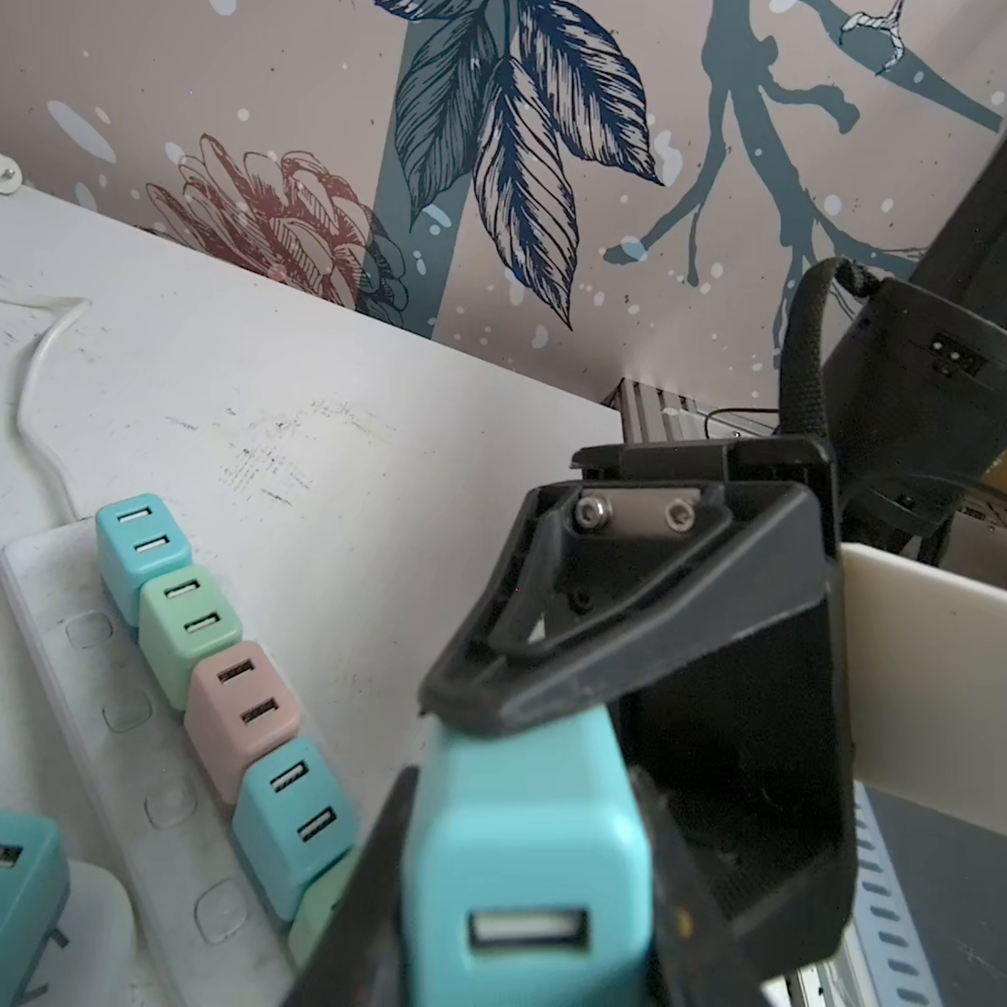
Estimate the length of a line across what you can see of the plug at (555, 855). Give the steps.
Actual size ~ 2.6 cm
Edges: (401, 855), (651, 855)
Size in pixels = 651 - 401 = 250 px
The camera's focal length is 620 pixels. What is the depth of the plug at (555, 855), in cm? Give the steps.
Distance = focal length * actual size / size in pixels = 620 * 2.6 / 250 = 6.4 cm
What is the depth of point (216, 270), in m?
0.567
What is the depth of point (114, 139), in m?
0.588
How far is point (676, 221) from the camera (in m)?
0.588
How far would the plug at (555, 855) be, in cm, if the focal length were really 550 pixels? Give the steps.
Distance = focal length * actual size / size in pixels = 550 * 2.6 / 250 = 5.7 cm
